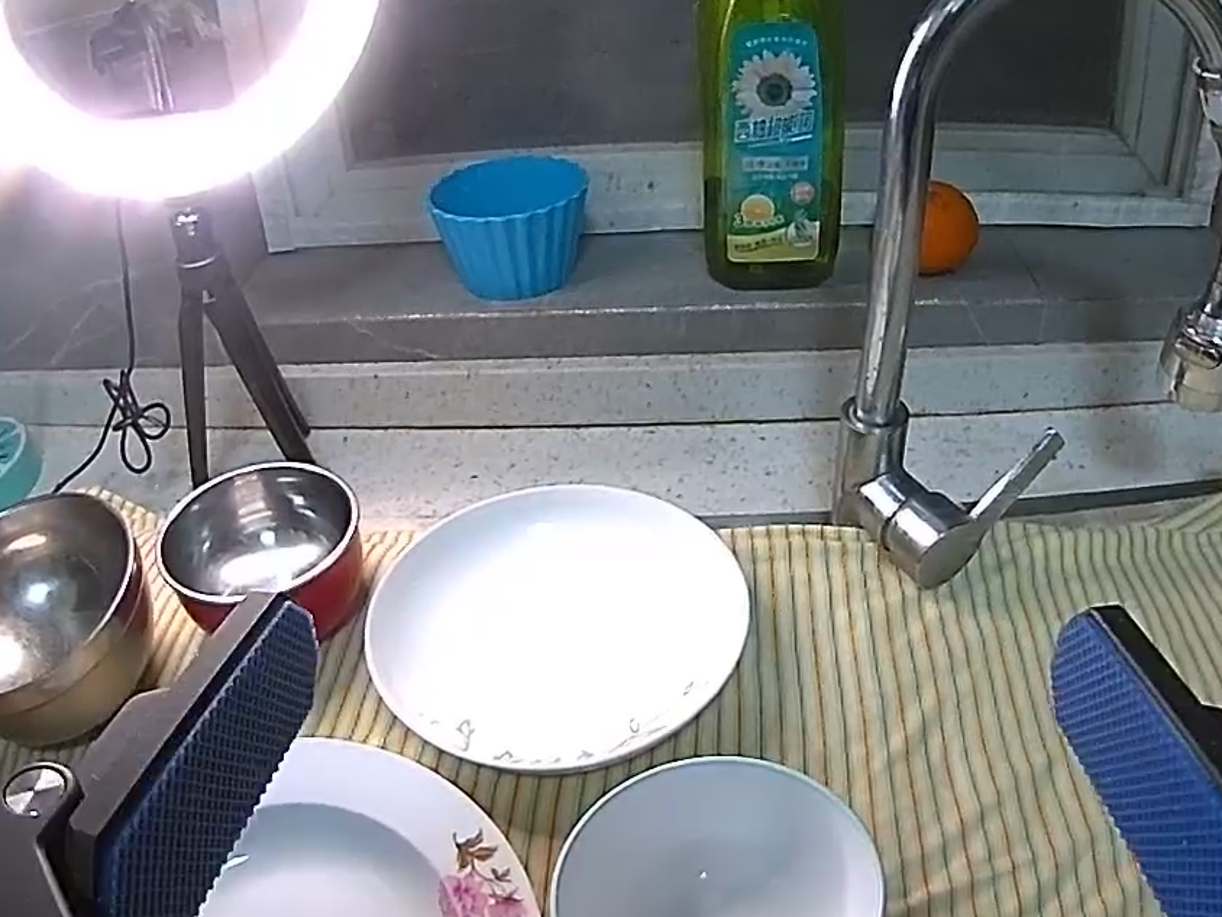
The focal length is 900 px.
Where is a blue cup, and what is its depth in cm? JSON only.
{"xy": [511, 226], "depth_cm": 55.8}
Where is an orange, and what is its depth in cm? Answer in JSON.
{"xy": [950, 229], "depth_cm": 58.1}
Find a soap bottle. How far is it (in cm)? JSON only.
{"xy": [769, 103], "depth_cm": 52.4}
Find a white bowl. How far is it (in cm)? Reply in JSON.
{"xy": [718, 900], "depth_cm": 29.2}
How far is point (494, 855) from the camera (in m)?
0.296
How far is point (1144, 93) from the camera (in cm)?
66.6
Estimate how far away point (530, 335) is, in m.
0.598
